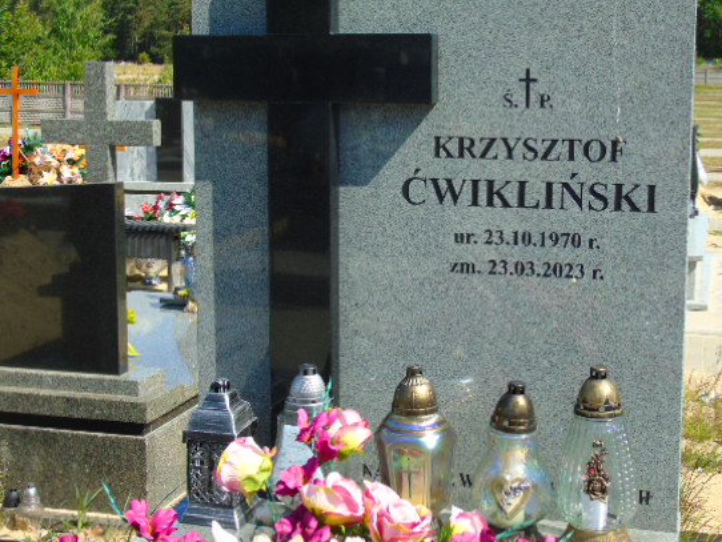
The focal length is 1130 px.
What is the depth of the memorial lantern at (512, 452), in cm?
197.9
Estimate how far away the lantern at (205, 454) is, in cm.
206.7
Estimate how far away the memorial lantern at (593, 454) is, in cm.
194.8
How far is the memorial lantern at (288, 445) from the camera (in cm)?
205.0
